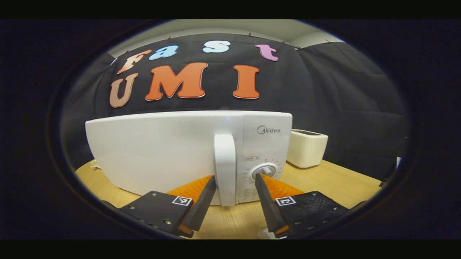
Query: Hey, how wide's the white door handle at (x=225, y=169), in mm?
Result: 23 millimeters or so.
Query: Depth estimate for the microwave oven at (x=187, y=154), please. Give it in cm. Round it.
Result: It's about 13 centimeters away.
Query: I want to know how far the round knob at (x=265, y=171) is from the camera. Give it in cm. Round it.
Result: Approximately 14 centimeters.
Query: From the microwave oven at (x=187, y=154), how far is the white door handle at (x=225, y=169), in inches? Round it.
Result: My estimate is 2 inches.
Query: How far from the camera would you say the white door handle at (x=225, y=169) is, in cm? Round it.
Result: That's 12 centimeters.
